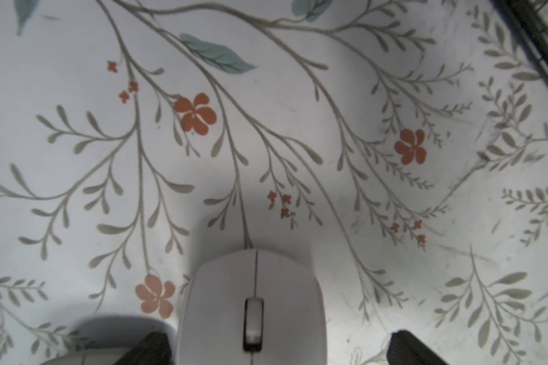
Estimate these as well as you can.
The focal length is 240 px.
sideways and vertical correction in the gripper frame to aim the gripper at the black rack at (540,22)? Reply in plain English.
Aligning the claw with the black rack at (540,22) in the gripper's own frame takes 10 cm to the right and 11 cm up.

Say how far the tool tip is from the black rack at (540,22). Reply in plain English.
The black rack at (540,22) is located 15 cm from the end effector's fingertips.

